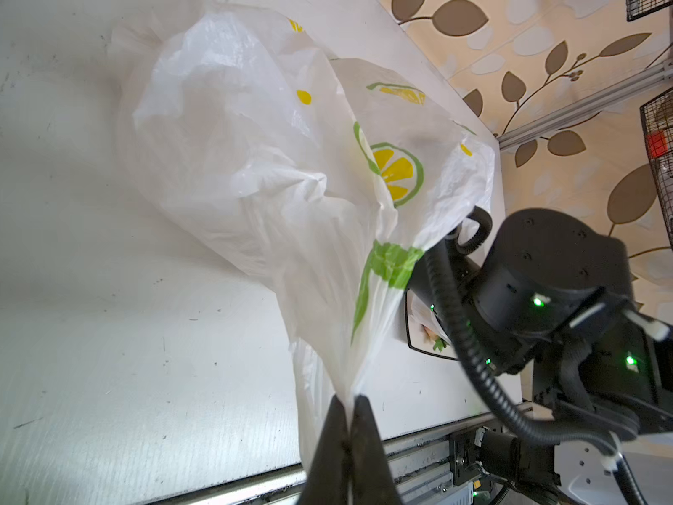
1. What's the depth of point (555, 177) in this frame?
Point (555, 177) sits about 76.3 cm away.
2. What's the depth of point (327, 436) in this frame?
Point (327, 436) sits about 7.4 cm away.
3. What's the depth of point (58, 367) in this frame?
Point (58, 367) sits about 20.0 cm away.
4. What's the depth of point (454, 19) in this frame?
Point (454, 19) sits about 57.6 cm away.
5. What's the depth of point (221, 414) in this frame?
Point (221, 414) sits about 25.6 cm away.
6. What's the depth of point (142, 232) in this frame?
Point (142, 232) sits about 24.1 cm away.
